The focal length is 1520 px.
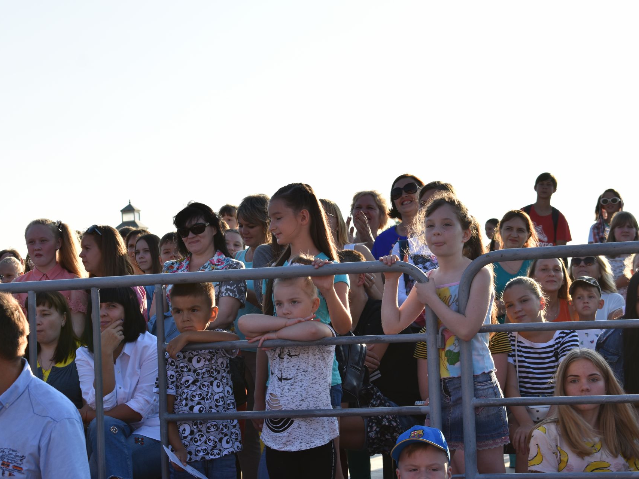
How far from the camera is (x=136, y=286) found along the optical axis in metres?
9.43

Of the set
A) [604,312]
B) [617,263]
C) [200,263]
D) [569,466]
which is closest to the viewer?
[569,466]

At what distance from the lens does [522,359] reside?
9.95 meters

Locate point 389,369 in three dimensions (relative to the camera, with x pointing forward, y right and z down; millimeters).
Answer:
(10538, 485, 901)

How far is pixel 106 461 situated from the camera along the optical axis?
29.7 feet

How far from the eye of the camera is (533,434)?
337 inches

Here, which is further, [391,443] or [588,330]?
[588,330]

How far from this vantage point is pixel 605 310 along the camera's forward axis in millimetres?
13387

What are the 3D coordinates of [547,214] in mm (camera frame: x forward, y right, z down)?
(18996, 2845, -315)

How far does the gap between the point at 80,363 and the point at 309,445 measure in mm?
1988

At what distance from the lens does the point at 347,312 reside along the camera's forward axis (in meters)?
8.86

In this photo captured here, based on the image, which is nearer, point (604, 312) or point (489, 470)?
point (489, 470)

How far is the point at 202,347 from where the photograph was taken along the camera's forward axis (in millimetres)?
8931

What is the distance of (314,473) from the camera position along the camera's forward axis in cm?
859

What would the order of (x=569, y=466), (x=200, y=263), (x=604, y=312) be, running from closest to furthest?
(x=569, y=466) → (x=200, y=263) → (x=604, y=312)

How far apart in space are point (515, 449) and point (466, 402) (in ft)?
4.38

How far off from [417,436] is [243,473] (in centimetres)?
397

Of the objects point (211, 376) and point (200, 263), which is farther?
point (200, 263)

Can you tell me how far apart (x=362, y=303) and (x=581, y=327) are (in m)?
3.58

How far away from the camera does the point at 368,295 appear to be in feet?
37.2

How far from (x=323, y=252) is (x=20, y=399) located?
10.2 feet

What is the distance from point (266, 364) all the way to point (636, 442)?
2.26 m

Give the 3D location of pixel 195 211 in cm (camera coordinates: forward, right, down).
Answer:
(1132, -92, -21)
